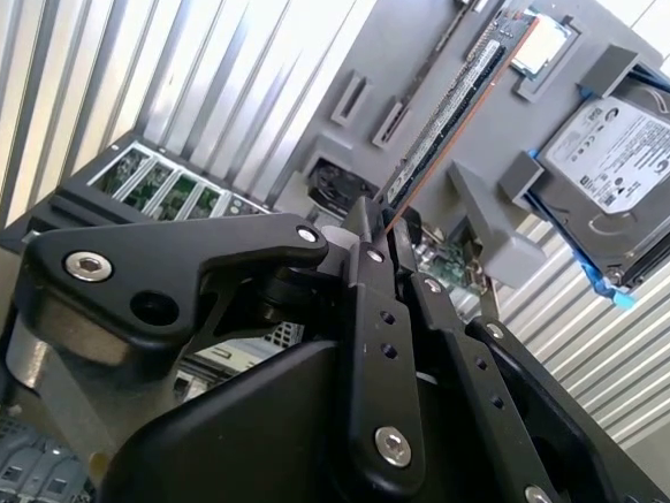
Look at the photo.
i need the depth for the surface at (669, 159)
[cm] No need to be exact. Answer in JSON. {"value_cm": 25}
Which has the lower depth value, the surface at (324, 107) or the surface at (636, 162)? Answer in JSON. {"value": "surface at (636, 162)"}
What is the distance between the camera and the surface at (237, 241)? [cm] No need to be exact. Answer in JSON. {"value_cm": 9}
